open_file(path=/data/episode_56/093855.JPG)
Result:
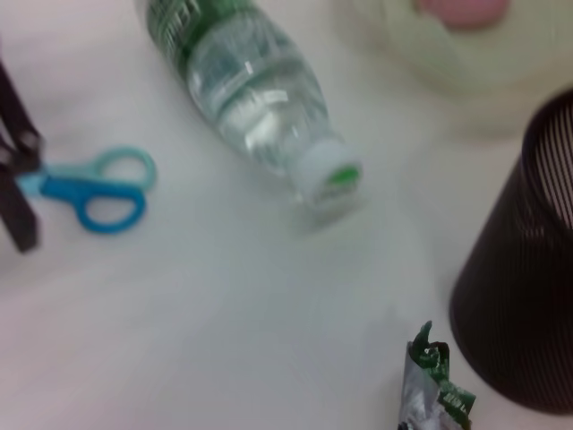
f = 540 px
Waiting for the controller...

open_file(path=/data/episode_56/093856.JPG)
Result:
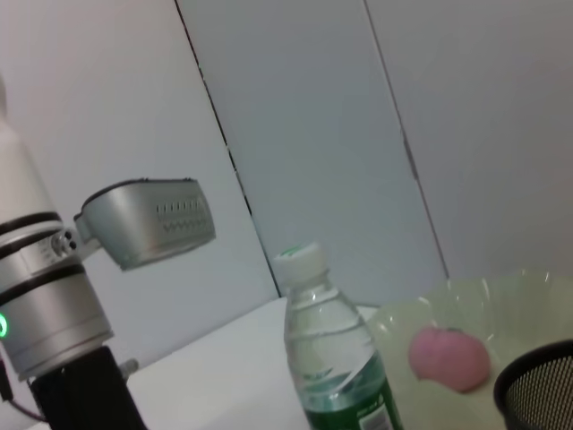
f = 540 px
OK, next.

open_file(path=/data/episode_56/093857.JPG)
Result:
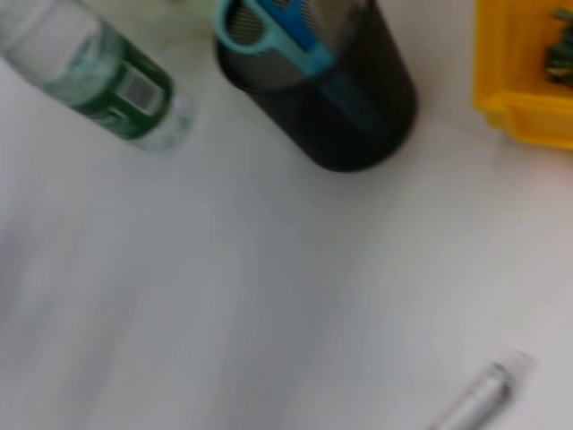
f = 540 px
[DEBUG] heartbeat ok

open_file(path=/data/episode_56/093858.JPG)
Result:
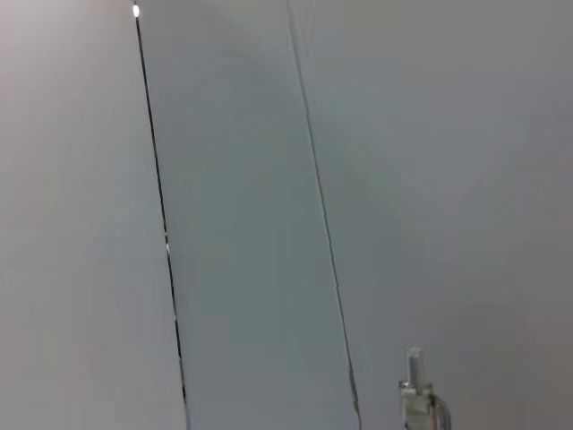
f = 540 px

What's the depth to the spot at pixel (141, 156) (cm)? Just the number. 95.1
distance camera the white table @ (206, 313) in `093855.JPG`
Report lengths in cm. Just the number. 25.0
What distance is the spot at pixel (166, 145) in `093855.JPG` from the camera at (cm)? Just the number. 30.9
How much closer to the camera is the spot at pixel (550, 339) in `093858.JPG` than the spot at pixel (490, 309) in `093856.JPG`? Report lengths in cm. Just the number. 10.5
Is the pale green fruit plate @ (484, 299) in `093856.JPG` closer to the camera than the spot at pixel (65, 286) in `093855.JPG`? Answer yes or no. No
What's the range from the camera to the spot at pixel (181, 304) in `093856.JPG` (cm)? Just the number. 87.1
